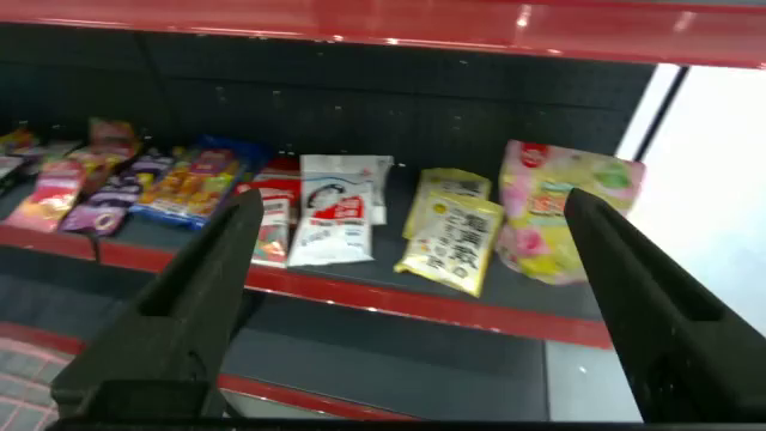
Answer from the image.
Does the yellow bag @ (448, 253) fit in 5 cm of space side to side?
no
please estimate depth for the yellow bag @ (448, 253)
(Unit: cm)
roughly 62.0 cm
